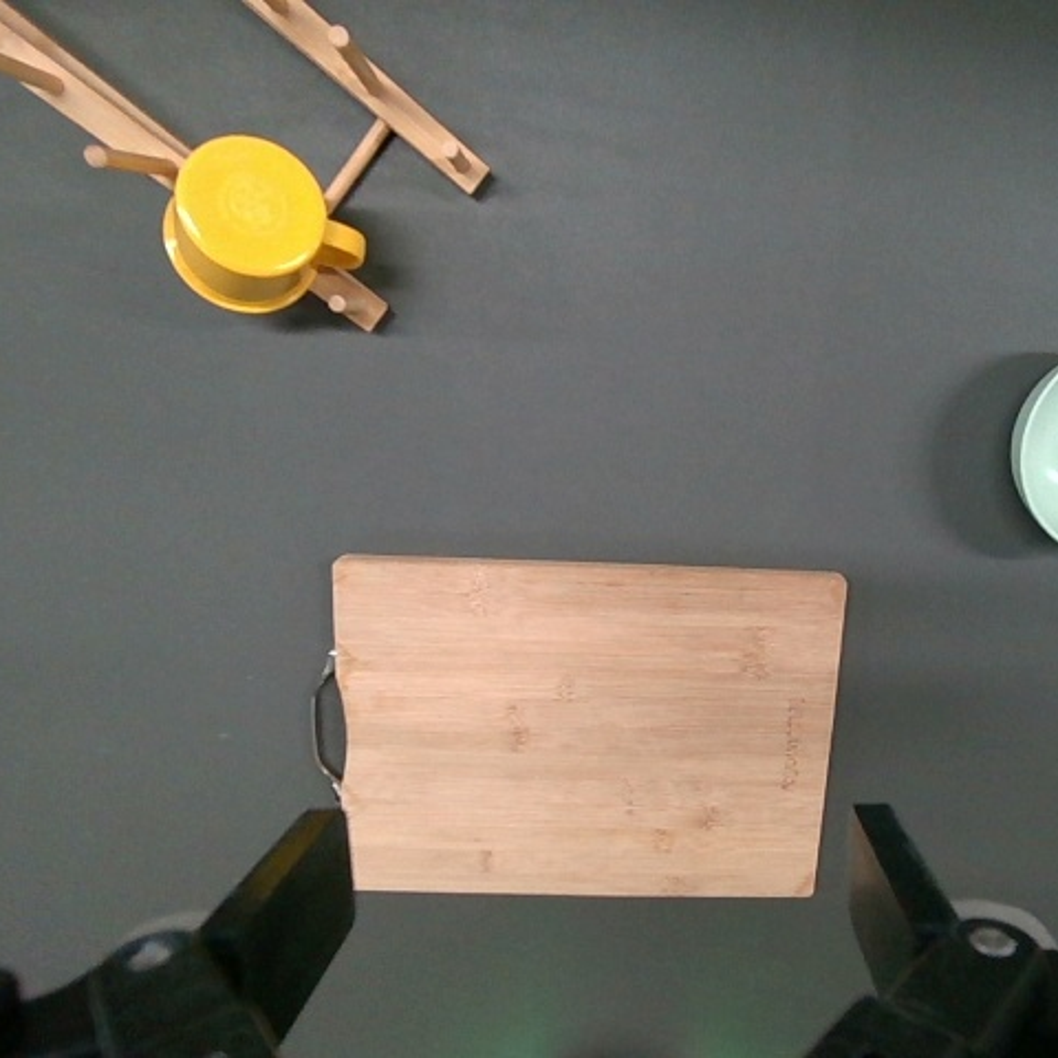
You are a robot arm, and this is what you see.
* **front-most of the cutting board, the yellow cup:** The yellow cup.
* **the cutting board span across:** 323 mm.
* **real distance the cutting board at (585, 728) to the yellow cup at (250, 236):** 350 mm.
